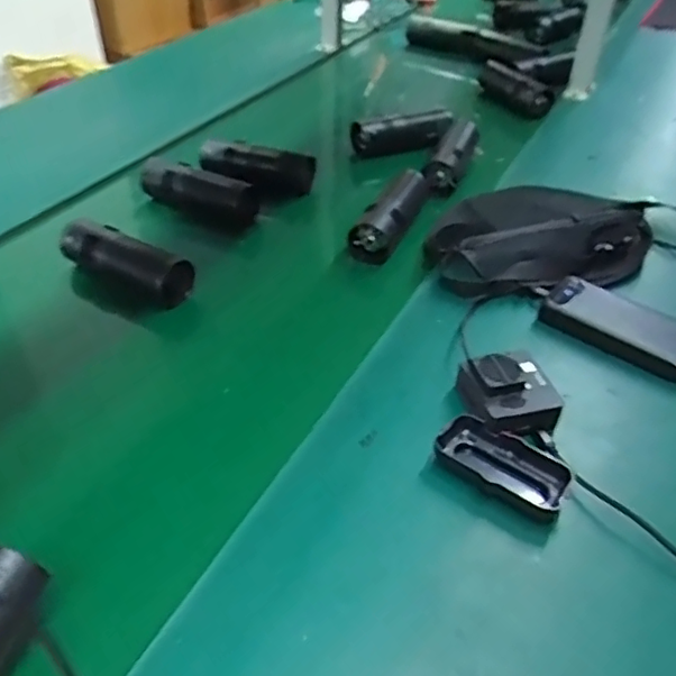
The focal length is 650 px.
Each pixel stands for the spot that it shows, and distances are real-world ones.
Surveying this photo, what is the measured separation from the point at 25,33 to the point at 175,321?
5.610ft

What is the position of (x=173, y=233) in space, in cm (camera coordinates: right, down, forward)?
(-21.9, -14.0, 85.9)

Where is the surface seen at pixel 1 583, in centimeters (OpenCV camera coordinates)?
(-20.6, 15.0, 39.5)

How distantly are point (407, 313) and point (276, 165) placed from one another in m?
0.38

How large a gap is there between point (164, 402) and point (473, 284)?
396mm

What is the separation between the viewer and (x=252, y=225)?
882mm

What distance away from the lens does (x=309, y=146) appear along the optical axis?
1546mm

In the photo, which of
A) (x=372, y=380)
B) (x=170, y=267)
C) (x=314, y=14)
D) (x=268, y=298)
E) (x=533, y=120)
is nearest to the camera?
(x=372, y=380)

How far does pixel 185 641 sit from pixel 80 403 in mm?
431

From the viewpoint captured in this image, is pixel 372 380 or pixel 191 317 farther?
pixel 191 317

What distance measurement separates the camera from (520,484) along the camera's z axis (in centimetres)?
54.3

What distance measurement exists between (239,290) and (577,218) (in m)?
0.47

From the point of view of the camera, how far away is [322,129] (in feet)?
5.18

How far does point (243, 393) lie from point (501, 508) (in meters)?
0.35

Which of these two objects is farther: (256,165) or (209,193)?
(256,165)

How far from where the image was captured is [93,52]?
86.04 inches

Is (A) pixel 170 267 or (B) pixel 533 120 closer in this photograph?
(A) pixel 170 267

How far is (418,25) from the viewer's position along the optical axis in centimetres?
162.9

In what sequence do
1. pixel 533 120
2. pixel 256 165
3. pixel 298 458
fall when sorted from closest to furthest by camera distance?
pixel 298 458
pixel 256 165
pixel 533 120

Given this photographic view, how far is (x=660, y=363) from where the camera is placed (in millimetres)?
662

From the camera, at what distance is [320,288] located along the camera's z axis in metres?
0.82

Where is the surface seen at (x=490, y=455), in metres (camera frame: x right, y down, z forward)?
(0.132, 0.102, 0.560)

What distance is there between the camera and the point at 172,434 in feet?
2.56
